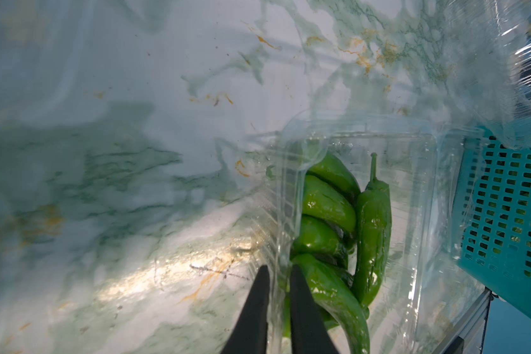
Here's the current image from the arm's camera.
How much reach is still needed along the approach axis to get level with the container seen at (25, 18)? 29mm
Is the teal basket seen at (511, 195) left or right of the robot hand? right
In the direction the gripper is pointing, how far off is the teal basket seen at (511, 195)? 160mm
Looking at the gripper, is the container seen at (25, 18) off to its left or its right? left
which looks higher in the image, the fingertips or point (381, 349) the fingertips
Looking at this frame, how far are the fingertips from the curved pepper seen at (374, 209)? 85mm
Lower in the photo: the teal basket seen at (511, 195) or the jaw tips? the jaw tips
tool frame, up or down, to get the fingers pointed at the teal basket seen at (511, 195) down
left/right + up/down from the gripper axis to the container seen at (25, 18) 92mm to the left; 95mm up
